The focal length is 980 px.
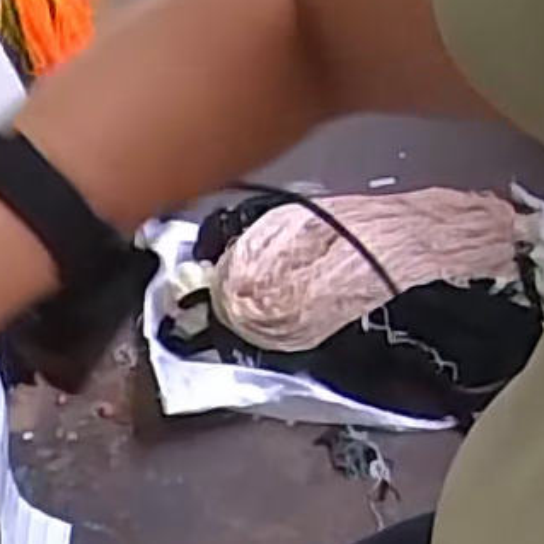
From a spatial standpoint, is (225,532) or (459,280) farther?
(459,280)

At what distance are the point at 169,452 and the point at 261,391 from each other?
0.15 m

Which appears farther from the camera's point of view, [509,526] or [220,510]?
[220,510]

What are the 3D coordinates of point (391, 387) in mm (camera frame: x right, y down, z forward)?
(172, 167, 1401)

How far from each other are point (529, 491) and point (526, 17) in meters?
0.16

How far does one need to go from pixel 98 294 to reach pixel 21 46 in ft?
2.17

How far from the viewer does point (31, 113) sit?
14.72 inches

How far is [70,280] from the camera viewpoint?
400 millimetres

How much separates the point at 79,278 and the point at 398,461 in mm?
988

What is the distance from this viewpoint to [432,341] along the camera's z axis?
1415mm

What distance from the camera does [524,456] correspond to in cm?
28.8

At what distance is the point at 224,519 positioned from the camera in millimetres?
1273

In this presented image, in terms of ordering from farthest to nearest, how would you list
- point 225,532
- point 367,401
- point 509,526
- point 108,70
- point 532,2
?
point 367,401 > point 225,532 > point 108,70 > point 532,2 > point 509,526

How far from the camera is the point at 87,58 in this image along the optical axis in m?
0.39

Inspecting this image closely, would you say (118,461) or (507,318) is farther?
(507,318)

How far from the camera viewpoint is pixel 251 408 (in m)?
1.37

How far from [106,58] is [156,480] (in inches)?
39.24

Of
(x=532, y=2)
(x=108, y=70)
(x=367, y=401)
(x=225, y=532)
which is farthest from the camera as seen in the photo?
(x=367, y=401)

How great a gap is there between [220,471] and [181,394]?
0.12 meters

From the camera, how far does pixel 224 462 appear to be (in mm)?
1332

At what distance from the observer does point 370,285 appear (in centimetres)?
140.6

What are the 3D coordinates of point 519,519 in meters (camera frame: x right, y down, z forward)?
(0.072, 0.072, 0.283)

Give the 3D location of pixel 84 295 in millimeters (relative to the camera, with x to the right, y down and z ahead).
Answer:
(-77, 10, 404)
